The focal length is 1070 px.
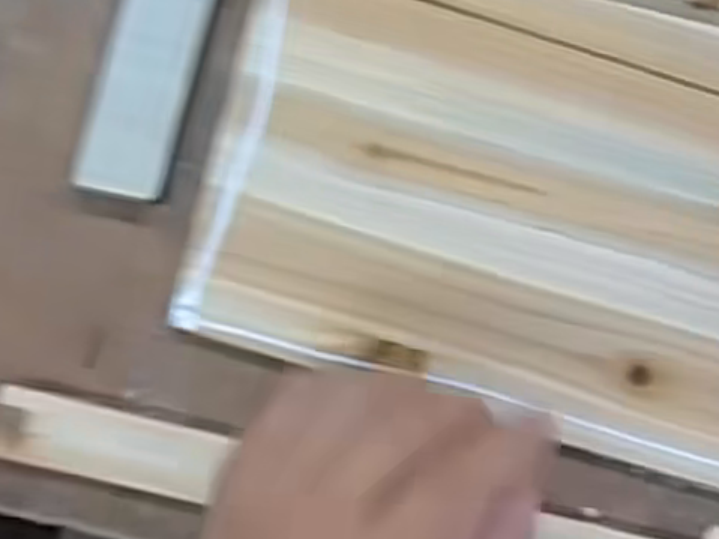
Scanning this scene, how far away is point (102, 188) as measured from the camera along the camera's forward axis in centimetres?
44.2

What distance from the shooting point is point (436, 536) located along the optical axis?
13.68 inches

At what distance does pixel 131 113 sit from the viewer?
44.2 centimetres

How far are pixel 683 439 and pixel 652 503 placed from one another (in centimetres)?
3.1

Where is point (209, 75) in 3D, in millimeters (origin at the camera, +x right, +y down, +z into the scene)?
(-57, -77, 452)

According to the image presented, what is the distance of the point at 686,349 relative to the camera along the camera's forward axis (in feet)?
1.416

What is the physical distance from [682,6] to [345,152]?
0.506 ft

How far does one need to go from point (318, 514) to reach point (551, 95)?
0.209m

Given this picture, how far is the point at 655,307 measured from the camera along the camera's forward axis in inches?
17.31

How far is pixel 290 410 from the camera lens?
359 millimetres

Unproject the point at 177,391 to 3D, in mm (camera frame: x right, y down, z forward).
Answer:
(-71, 50, 454)

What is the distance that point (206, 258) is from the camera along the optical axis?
0.445 meters

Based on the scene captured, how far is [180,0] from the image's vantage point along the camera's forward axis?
0.446 metres

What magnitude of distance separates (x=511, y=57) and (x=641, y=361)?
0.140m

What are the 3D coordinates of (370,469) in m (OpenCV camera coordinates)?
(0.005, 0.062, 0.336)

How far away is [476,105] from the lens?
1.490ft
